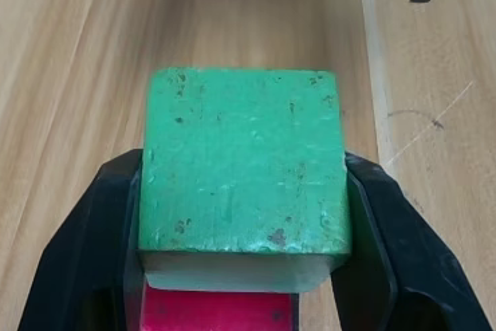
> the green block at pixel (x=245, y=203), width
1.5 inches
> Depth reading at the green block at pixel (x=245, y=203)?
3.7 inches
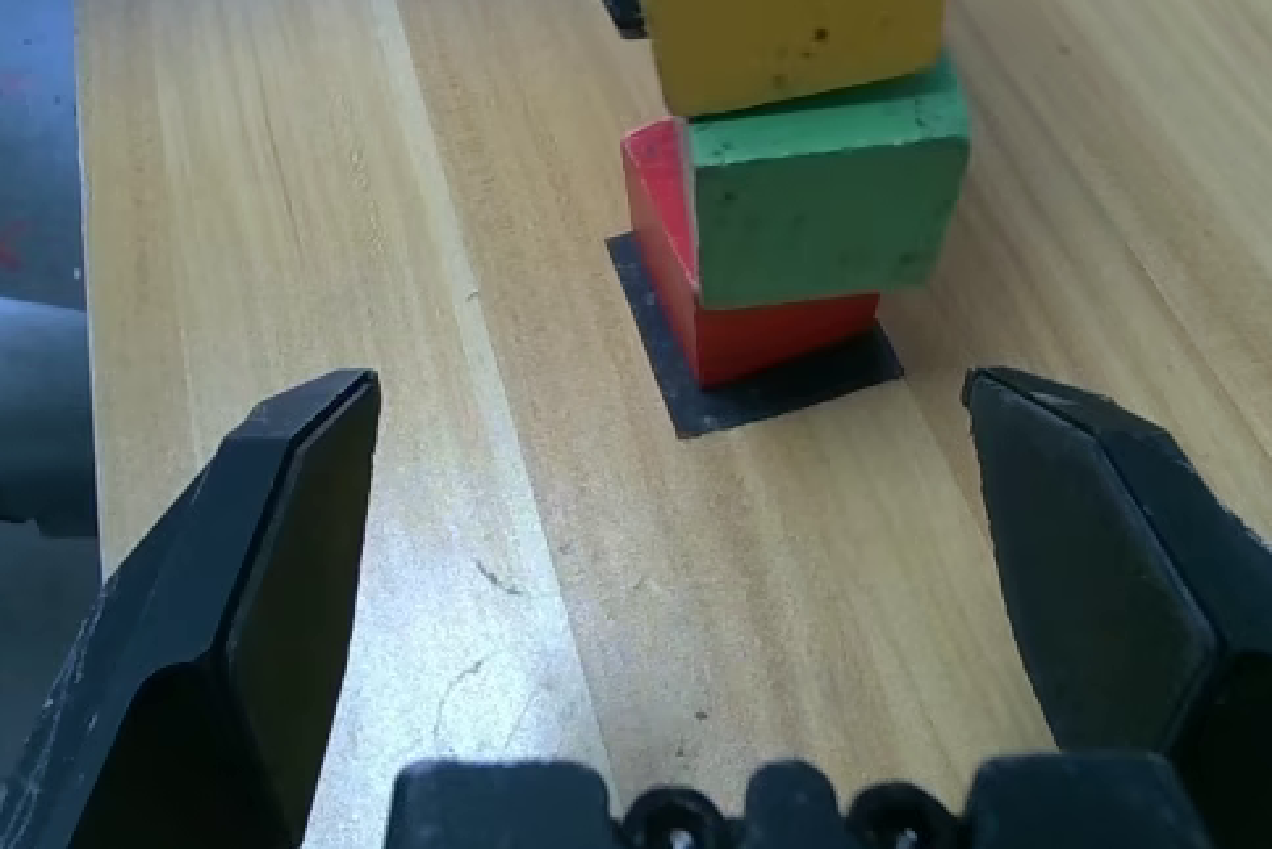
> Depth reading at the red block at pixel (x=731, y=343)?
7.7 inches
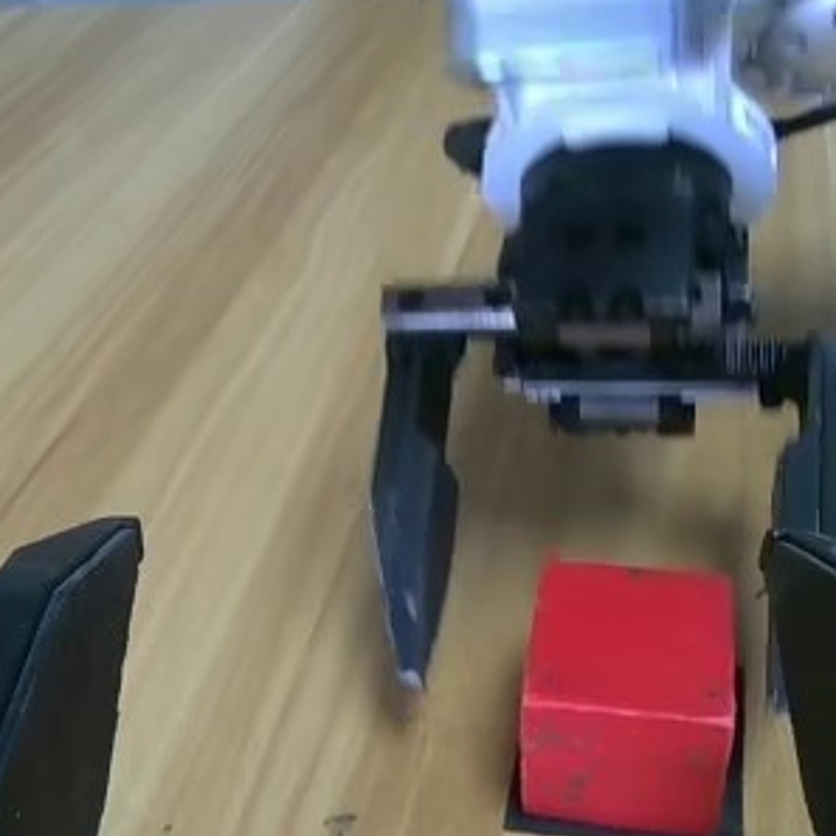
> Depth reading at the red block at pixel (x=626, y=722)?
8.0 inches
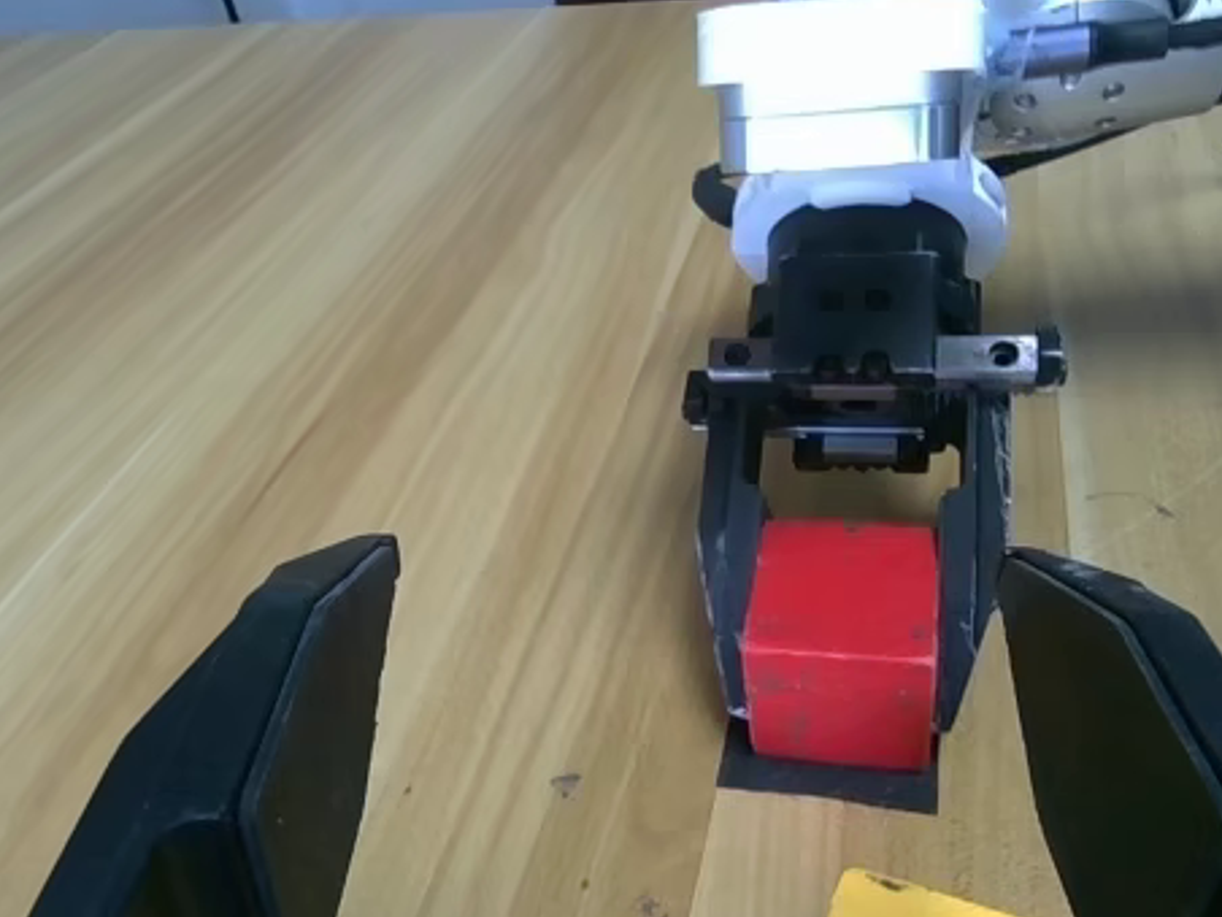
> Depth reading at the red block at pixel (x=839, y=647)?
8.4 inches
